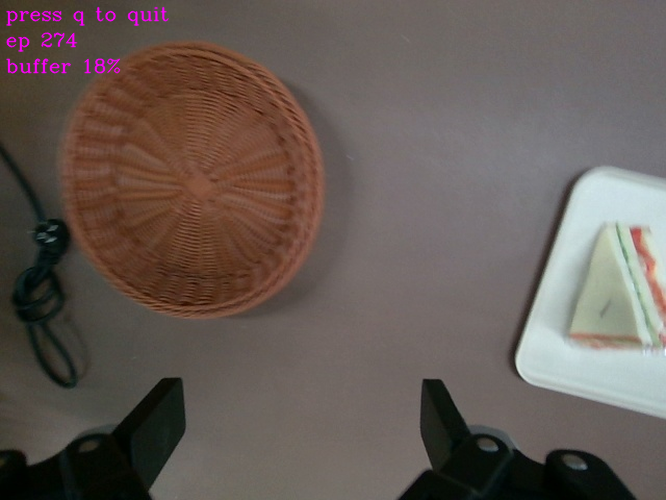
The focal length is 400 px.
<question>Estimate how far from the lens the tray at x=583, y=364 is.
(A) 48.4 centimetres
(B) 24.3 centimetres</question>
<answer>A</answer>
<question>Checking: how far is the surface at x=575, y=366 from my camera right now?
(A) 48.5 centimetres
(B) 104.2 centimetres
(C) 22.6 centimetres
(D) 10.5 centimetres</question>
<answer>A</answer>
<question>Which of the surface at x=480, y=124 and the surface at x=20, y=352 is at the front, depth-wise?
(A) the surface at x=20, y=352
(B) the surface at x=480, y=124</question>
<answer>B</answer>
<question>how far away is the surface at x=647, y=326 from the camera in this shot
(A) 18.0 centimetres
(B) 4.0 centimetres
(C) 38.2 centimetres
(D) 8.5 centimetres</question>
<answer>C</answer>
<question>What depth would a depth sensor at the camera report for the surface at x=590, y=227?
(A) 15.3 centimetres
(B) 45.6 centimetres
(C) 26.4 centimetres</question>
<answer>B</answer>
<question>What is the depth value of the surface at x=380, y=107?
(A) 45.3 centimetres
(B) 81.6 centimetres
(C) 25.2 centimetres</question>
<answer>A</answer>
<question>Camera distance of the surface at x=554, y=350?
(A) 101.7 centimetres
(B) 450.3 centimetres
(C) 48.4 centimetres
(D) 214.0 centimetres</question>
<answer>C</answer>
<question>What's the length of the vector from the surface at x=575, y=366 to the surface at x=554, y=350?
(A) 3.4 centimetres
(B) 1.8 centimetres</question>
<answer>A</answer>
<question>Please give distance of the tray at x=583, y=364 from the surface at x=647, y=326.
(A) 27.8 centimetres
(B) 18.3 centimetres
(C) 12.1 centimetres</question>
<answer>C</answer>
